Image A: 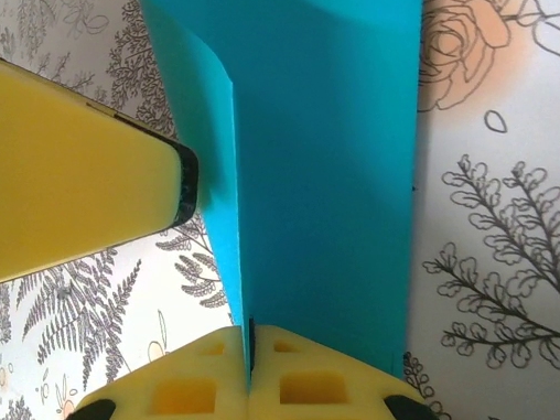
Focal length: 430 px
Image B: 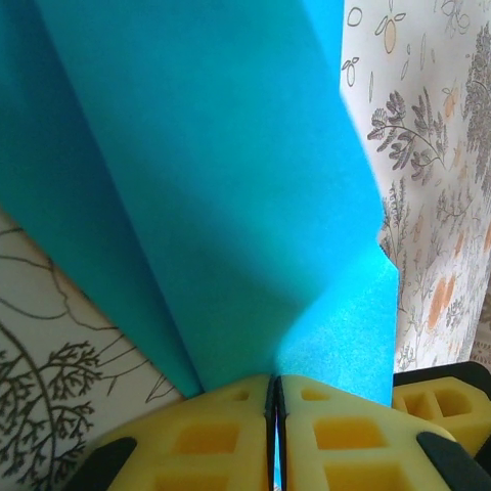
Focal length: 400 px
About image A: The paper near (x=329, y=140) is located 48 mm from the end effector's fingertips.
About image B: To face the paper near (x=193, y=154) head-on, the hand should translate 14 mm left and 57 mm up.
